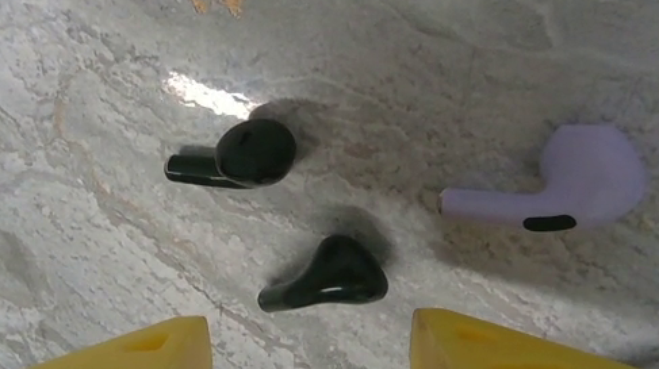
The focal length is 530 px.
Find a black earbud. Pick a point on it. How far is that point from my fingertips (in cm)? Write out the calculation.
Where the fingertips would meet: at (310, 336), depth ≈ 9.3 cm
Black earbud: at (344, 275), depth ≈ 10.6 cm
Ahead = object depth - fingertip depth = 10.6 - 9.3 = 1.3 cm
Right of the fingertips ≈ 0.7 cm
Down from the fingertips ≈ -0.8 cm
Distance = √(ahead² + right² + down²) = √(1.3² + 0.7² + (-0.8)²) = 1.7 cm
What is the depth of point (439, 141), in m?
0.098
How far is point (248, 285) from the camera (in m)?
0.127
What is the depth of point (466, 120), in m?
0.095
